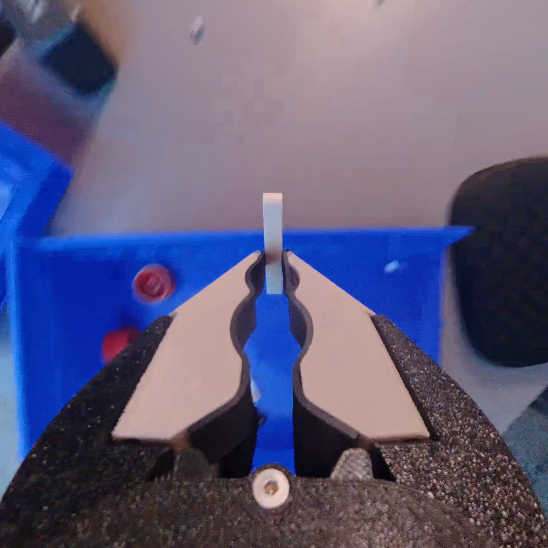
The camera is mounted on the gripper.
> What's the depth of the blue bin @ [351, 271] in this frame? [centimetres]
Around 29.1 centimetres.
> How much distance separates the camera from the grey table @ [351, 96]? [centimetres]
28.8 centimetres or so.
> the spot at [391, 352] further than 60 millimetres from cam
yes
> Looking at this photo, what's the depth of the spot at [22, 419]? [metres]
It's roughly 0.195 metres from the lens.
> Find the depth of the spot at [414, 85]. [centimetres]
That's 28.7 centimetres.
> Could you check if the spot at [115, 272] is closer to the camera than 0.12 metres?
no
